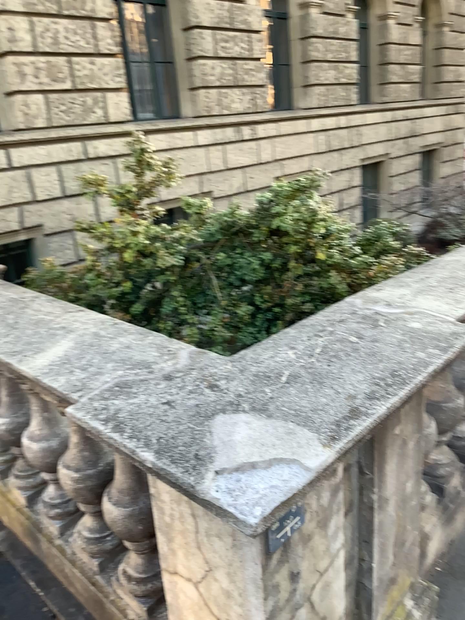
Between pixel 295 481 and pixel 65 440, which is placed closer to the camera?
pixel 295 481

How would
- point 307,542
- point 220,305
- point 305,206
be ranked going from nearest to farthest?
point 307,542
point 305,206
point 220,305

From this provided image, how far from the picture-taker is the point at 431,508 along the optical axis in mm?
1797

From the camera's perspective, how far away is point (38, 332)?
1514mm

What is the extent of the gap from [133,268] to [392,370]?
6.33 ft

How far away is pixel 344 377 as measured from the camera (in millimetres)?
1114

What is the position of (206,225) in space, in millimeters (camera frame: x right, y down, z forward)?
(-150, -456, 3012)

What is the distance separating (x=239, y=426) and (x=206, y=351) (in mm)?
421

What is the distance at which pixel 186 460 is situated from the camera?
0.89 meters

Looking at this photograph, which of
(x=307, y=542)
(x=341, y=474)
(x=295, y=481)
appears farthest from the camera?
(x=341, y=474)

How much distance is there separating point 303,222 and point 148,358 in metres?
1.62

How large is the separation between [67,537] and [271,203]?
1.84 metres

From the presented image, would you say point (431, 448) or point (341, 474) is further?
point (431, 448)

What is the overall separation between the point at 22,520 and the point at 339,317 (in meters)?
1.69

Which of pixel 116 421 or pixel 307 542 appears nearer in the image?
pixel 116 421

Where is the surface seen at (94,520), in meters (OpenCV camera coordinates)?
(-0.50, 0.79, 1.88)

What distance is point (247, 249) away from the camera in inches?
118

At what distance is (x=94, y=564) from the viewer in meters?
1.80

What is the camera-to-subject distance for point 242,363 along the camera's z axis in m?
1.21

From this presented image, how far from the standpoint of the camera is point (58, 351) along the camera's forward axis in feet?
4.49

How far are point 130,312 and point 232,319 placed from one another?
55cm

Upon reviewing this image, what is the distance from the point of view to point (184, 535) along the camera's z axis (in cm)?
116

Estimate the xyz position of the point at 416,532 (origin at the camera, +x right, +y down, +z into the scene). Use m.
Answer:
(0.57, 0.71, 1.60)
